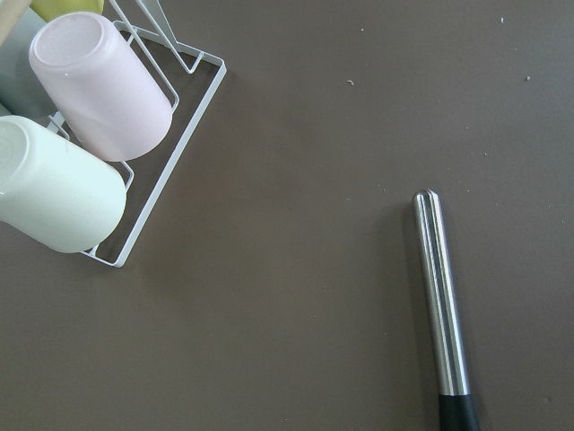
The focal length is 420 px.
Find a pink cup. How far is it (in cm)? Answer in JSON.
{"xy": [104, 92], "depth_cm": 26.7}
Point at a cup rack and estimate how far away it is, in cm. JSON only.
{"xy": [122, 242], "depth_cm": 39.0}
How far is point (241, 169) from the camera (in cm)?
40.5
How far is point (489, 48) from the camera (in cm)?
42.9
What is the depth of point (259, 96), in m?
0.424
